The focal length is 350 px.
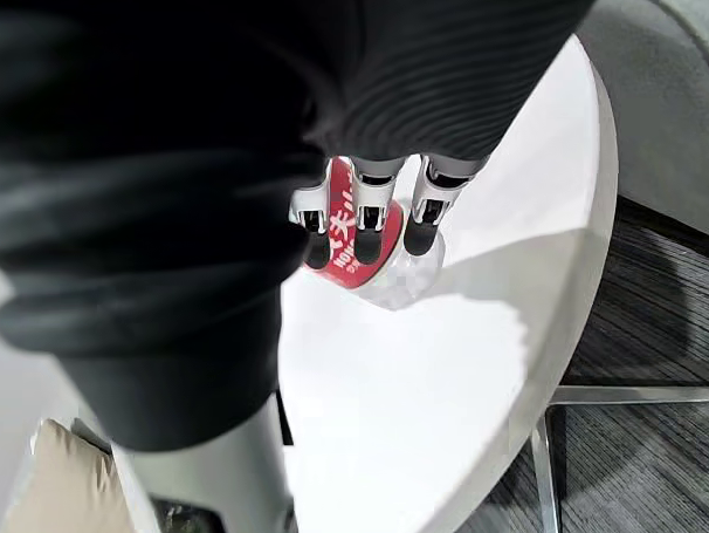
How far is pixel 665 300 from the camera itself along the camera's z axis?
579 mm

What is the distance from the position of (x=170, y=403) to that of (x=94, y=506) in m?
0.94

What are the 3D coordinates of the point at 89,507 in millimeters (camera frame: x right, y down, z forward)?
(-544, 495, 692)

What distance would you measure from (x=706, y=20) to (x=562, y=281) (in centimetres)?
22.9

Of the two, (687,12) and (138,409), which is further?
(687,12)

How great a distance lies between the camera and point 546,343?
0.14 metres

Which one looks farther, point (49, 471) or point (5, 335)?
point (49, 471)

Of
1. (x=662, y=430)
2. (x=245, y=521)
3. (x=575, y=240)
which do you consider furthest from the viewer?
(x=662, y=430)

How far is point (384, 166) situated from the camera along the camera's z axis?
0.352 ft

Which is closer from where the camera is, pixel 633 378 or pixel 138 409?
pixel 138 409

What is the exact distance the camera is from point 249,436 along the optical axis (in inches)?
2.44

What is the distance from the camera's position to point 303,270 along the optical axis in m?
0.33

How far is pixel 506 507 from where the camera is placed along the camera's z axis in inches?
24.43

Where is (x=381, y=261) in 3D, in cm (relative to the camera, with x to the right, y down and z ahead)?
(1.3, -0.2, 17.5)

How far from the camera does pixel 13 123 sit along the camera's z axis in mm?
35

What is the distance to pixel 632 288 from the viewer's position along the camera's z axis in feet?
2.04

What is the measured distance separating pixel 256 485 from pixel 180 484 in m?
0.01

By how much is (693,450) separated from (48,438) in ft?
3.76

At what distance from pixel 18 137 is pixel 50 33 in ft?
0.04

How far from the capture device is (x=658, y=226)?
630mm

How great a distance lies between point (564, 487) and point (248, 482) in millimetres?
702

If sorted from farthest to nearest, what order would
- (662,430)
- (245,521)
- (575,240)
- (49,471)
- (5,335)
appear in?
(49,471)
(662,430)
(575,240)
(245,521)
(5,335)

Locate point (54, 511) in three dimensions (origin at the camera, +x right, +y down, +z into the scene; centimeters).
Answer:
(-62.3, 50.7, 69.2)
